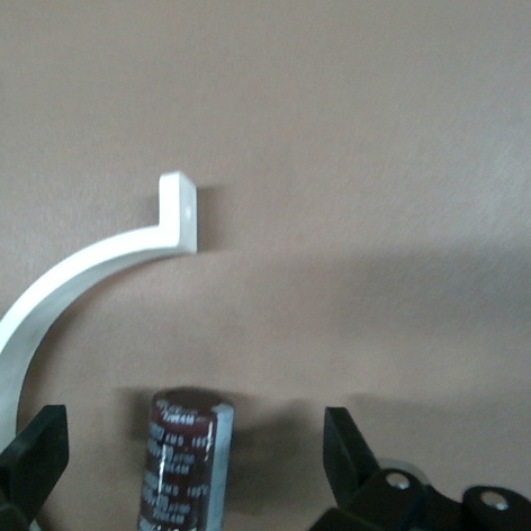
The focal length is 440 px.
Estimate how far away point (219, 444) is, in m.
0.144
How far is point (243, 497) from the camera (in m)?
0.167
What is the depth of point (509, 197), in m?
0.153
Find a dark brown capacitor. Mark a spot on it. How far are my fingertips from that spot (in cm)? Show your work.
Where the fingertips would meet: pixel (195, 430), depth: about 16.4 cm
Dark brown capacitor: pixel (186, 458), depth: about 14.1 cm
Ahead = object depth - fingertip depth = 14.1 - 16.4 = -2.3 cm
Right of the fingertips: about -0.2 cm
Down from the fingertips: about 0.0 cm
Total distance = sqrt(ahead^2 + right^2 + down^2) = sqrt((-2.3)^2 + (-0.2)^2 + 0.0^2) = 2.3 cm
